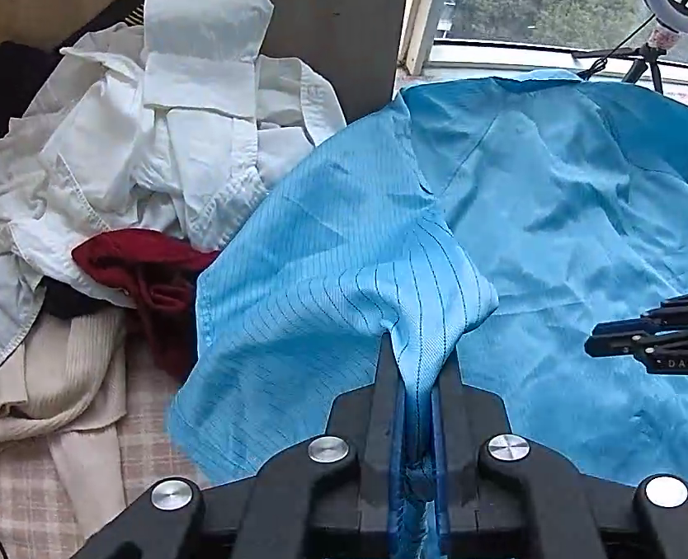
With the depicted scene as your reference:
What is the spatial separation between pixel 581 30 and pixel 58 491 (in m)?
0.975

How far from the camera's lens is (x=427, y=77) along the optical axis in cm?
68.8

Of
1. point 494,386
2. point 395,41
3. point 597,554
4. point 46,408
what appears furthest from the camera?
point 395,41

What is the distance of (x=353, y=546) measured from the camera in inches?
2.81

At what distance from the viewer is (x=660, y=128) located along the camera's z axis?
2.007 ft

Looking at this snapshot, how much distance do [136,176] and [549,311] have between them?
0.415 metres

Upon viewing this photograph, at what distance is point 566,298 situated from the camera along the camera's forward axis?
1.663 ft

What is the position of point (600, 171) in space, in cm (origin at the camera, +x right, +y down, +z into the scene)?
(33.9, -13.8, 59.9)

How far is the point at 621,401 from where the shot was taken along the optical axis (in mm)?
447

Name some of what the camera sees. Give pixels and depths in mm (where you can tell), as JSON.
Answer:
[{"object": "bench", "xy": [29, 535]}, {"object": "blue striped coat", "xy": [593, 200], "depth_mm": 574}]

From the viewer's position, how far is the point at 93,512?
1.110 feet

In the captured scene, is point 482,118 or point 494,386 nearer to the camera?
point 494,386

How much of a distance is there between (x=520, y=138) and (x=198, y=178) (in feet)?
1.356

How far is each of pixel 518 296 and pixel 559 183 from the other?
175 mm

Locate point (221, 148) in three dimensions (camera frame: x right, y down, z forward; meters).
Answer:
(-0.105, -0.106, 0.406)

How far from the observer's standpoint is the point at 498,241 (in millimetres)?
540

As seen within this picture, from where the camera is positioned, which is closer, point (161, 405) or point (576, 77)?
point (161, 405)

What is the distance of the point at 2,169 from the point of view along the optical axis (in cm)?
39.9
